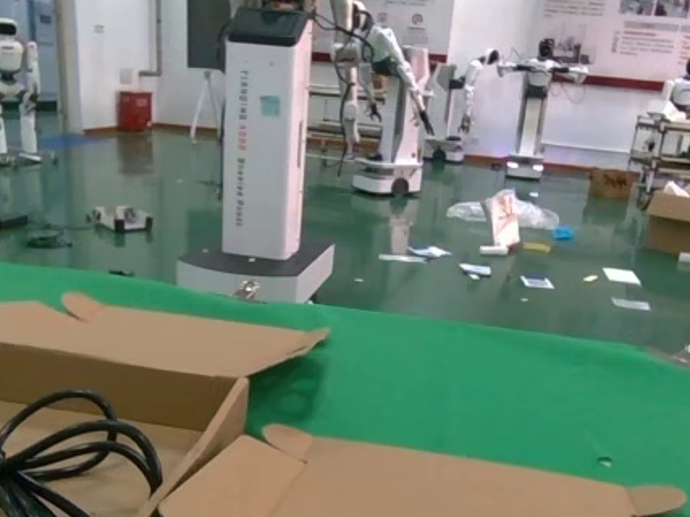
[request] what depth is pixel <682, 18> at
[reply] 6.3 meters
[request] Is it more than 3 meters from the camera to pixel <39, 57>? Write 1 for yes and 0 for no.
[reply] 1
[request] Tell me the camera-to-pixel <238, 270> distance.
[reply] 2.5 meters
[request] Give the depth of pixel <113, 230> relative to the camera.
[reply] 4.1 meters
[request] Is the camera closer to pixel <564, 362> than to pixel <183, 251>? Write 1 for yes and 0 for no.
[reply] 1
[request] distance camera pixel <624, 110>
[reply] 6.6 meters
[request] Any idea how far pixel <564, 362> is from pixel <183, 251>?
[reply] 3.3 meters
